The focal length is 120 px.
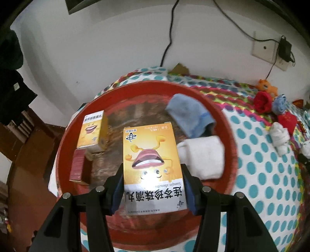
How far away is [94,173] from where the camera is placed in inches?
7.46

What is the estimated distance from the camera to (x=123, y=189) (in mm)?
90

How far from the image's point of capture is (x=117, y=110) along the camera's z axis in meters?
0.276

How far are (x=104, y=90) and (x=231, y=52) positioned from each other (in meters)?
0.489

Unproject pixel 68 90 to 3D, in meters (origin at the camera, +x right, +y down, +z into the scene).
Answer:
(-0.508, -0.260, 0.552)

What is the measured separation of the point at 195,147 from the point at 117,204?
0.114 meters

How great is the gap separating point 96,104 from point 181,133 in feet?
0.688

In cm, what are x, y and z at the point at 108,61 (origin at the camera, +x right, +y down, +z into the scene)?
(-16.8, -27.5, 36.9)

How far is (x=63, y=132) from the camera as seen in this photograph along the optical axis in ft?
3.303

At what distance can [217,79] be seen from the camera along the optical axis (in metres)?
0.311

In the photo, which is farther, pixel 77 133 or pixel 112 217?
pixel 77 133

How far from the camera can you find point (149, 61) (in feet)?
1.121

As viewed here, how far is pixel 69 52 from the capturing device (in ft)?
1.099

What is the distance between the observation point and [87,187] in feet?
0.570

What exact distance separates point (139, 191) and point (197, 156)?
86 mm

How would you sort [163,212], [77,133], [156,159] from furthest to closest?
[77,133]
[156,159]
[163,212]

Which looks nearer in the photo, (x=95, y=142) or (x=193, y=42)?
(x=95, y=142)
